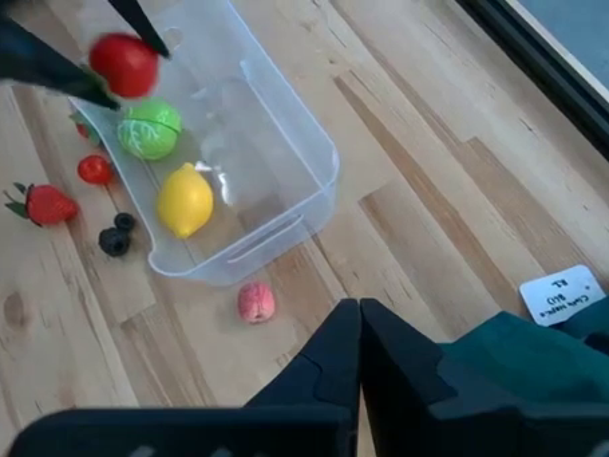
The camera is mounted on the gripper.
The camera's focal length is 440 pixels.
Straight-line range from the fingertips to the dark berry at x=118, y=240: 30.6cm.
To line up with the green ball at x=147, y=132, the gripper must shift left.
The yellow lemon at x=185, y=201 lies roughly 26.2cm from the fingertips.
Moving straight along its axis, the tool tip reaches the level of the green ball at x=147, y=132 after 27.8cm.
From the wrist cam's viewpoint, getting the tool on the green ball at x=147, y=132 means going up.
